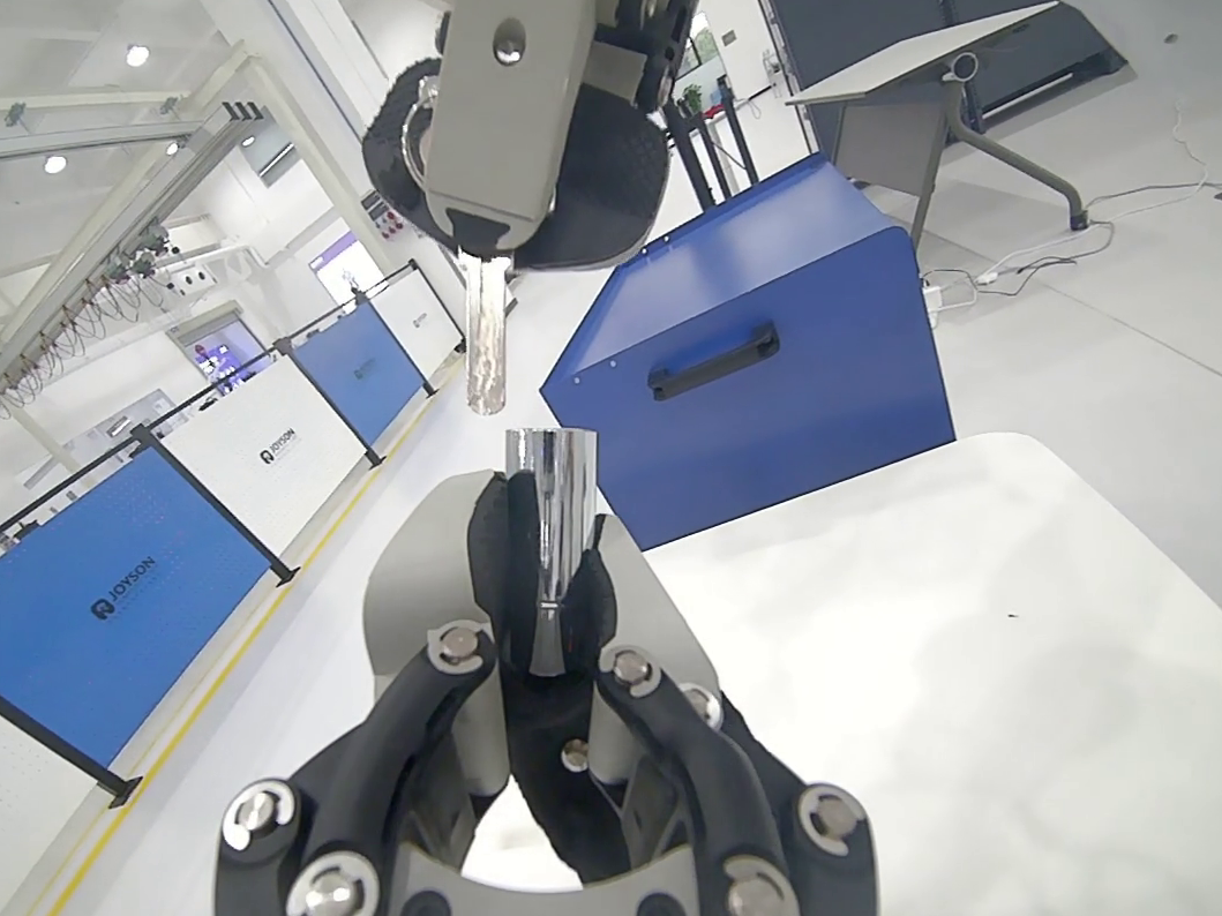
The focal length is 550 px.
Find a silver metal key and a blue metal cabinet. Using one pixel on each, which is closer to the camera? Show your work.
Silver metal key: at (487, 339), depth ≈ 10.7 cm
Blue metal cabinet: at (756, 363), depth ≈ 59.5 cm
Compare the depths: 10.7 < 59.5
Answer: silver metal key
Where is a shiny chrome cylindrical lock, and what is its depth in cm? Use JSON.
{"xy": [550, 537], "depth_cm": 11.0}
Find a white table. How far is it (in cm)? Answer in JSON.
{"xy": [998, 662], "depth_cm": 36.6}
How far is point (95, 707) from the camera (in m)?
2.651
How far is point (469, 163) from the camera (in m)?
0.092
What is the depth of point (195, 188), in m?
4.833
